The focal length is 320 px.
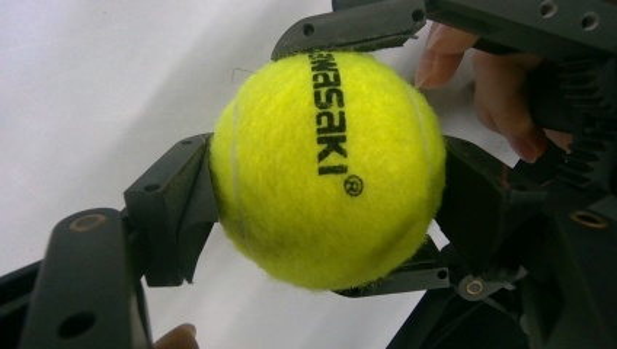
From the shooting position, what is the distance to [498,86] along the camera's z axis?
14.1 cm

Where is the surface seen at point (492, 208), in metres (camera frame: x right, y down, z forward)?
(0.040, 0.007, 0.069)

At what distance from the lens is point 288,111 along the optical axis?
0.067 m

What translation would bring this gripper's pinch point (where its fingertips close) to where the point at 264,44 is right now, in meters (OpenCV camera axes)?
(-0.026, -0.059, 0.045)

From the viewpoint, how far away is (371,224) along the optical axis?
0.067m

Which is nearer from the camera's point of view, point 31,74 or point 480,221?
point 480,221

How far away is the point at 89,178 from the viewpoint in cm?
14.5

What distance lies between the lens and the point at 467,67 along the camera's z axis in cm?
18.4

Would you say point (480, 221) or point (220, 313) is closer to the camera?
point (480, 221)

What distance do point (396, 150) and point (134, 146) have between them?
0.129 meters

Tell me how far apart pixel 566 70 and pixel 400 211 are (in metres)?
0.076

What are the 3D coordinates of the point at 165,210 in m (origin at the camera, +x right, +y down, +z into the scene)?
(-0.030, 0.007, 0.065)

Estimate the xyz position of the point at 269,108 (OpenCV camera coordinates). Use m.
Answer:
(-0.008, -0.014, 0.069)

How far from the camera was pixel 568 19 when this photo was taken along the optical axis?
82 millimetres

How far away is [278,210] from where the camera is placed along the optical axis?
6.7 cm

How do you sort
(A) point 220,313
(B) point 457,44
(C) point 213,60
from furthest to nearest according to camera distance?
(A) point 220,313, (C) point 213,60, (B) point 457,44

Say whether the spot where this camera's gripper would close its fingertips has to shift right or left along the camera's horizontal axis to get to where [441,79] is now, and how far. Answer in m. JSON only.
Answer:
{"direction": "right", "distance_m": 0.054}

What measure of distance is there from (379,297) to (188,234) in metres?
0.159

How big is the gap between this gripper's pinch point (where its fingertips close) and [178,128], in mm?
81

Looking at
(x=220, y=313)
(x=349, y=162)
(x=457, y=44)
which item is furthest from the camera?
(x=220, y=313)

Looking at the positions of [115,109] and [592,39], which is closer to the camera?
[592,39]

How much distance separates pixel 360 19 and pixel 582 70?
0.222ft

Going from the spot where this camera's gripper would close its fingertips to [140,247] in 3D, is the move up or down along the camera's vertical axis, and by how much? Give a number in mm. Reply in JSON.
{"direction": "down", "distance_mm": 20}

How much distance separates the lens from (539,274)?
0.063 meters

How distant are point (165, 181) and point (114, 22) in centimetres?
10.8

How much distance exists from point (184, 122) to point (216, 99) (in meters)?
0.019

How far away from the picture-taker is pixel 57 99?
13.5cm
